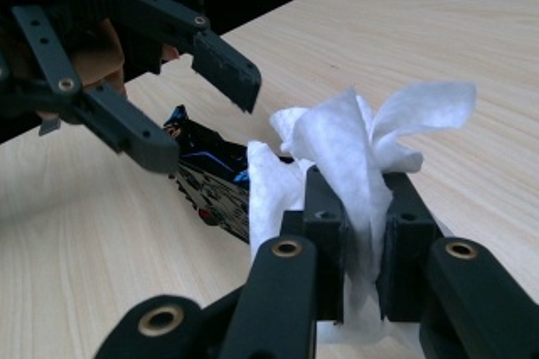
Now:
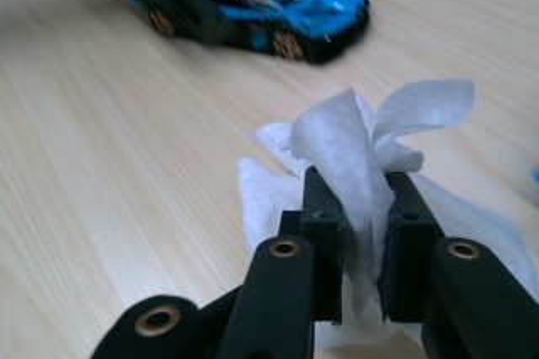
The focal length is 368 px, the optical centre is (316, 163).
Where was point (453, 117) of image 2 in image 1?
moved
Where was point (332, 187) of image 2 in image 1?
moved
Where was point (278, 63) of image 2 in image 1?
hidden
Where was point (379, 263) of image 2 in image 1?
on the gripper
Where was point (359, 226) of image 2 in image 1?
moved
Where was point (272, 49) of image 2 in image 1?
hidden
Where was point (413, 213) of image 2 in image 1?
on the gripper
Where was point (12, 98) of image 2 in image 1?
[109, 301]
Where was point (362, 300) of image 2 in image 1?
moved
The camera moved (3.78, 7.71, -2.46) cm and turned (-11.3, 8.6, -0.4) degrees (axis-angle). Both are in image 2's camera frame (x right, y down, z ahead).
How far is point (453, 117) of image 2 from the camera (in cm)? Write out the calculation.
Same point in image 1: it moved, so can't triangulate
Estimated depth: about 10.5 cm
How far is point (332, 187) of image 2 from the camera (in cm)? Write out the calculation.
Same point in image 1: it moved, so can't triangulate
Estimated depth: about 8.9 cm
